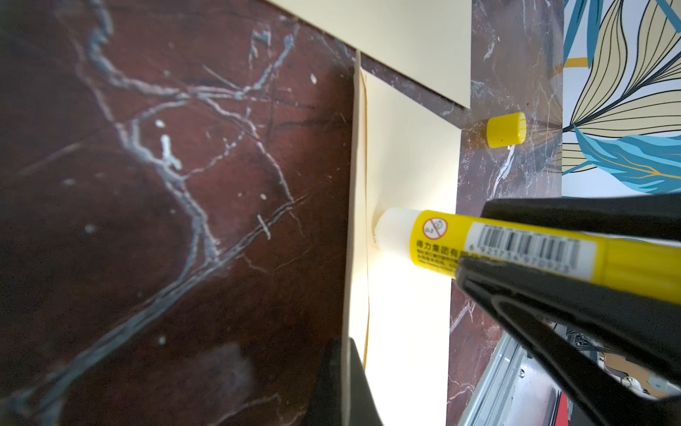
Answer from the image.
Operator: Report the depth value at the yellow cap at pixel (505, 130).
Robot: 20.9 cm
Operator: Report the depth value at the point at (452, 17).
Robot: 16.7 cm
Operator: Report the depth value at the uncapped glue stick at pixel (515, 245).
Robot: 7.8 cm
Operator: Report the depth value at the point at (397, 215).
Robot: 11.4 cm
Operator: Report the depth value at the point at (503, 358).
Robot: 28.0 cm
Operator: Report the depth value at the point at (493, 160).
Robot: 23.6 cm
